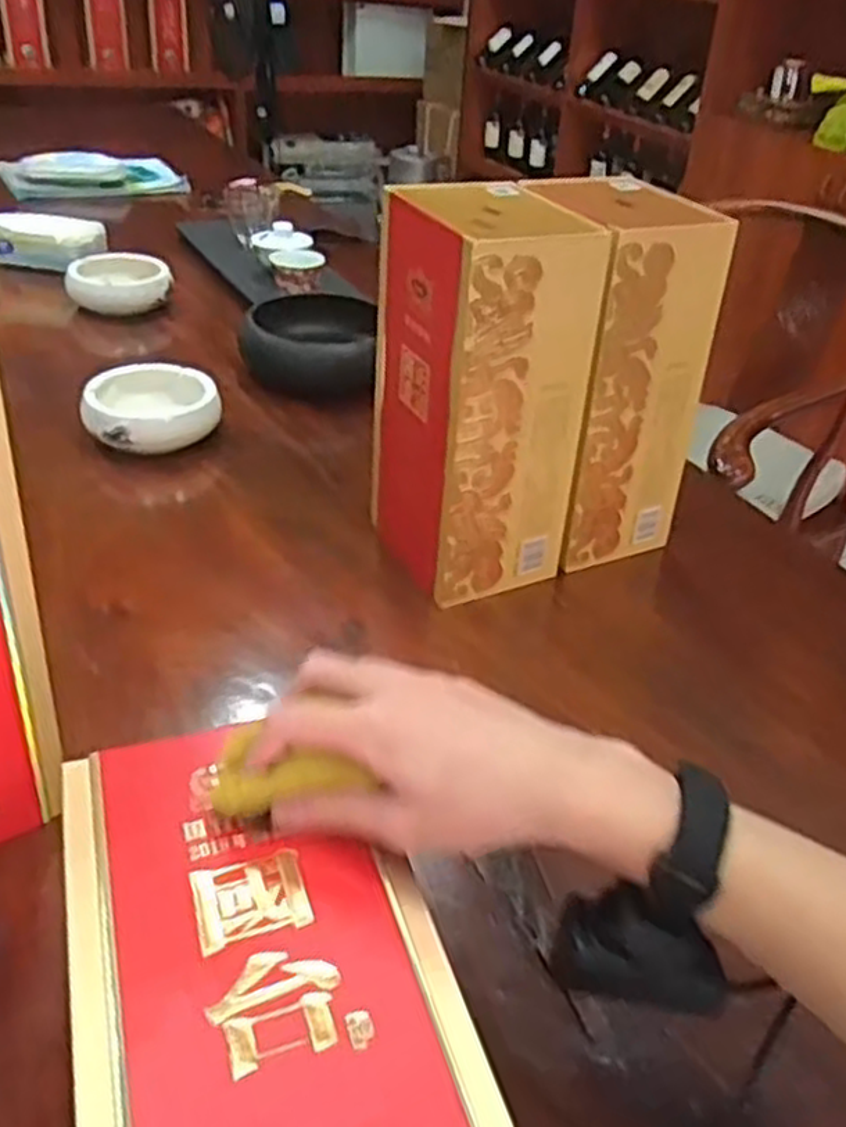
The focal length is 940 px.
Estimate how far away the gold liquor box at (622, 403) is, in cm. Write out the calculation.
Endpoints: (617, 177), (657, 549)
Physical size ≈ 32.6 cm
Size in pixels = √((657 - 617)² + (549 - 177)²) = 374 px
Depth = focal length · physical size / size in pixels = 940 · 32.6 / 374 = 81.9 cm
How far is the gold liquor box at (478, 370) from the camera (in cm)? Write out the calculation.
Endpoints: (492, 182), (475, 601)
Physical size ≈ 33.9 cm
Size in pixels = √((492 - 475)² + (601 - 182)²) = 419 px
Depth = focal length · physical size / size in pixels = 940 · 33.9 / 419 = 76.1 cm
